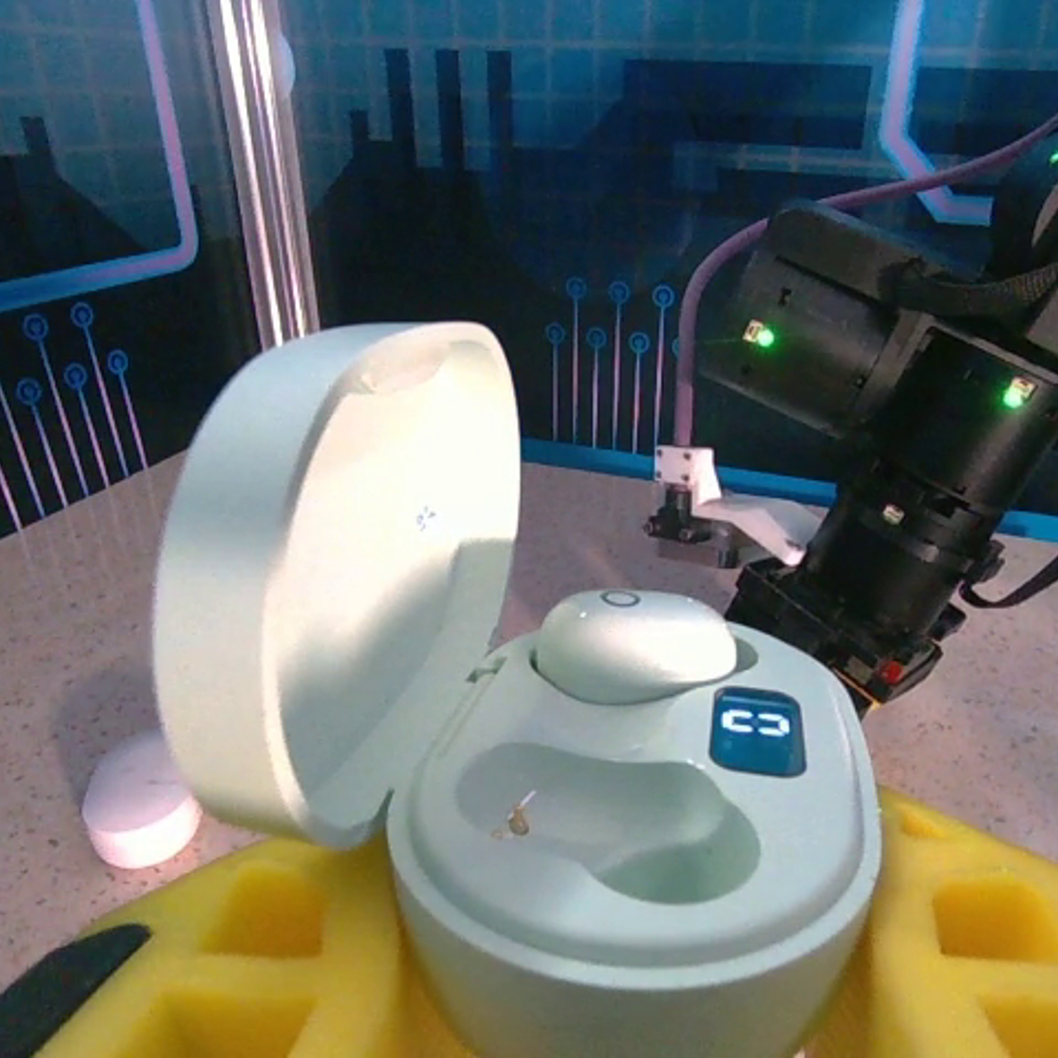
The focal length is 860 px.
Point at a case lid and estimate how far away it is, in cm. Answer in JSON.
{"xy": [344, 516], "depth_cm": 8.4}
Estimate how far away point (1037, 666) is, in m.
0.464
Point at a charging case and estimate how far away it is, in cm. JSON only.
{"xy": [633, 880], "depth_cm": 7.2}
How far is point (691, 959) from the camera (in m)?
0.063
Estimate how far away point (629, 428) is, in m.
0.734
